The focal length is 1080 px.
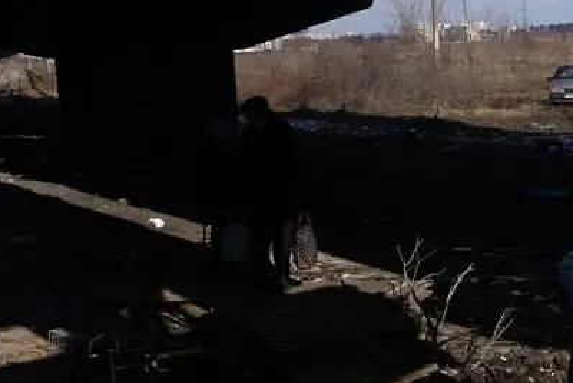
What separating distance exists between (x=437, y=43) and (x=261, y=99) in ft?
145

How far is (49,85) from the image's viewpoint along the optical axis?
176ft

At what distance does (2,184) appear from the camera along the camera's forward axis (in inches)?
768

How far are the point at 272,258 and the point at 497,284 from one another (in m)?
2.17

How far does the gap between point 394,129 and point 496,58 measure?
39.2 meters

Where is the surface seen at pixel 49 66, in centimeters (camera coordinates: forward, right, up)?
(6076, -1293, 682)

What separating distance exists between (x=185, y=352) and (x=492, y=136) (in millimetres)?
18311

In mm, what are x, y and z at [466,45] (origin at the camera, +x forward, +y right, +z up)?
(58598, 9814, 7993)

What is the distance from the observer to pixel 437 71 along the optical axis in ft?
140

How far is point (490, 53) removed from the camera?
67.2m

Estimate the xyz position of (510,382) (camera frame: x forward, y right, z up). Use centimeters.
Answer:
(745, 157, -134)

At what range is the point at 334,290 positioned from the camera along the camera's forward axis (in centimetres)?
939

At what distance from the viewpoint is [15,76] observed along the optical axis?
57.7 m

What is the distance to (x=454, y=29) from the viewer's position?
77.1 m

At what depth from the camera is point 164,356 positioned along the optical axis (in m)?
7.53

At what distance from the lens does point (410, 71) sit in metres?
41.9
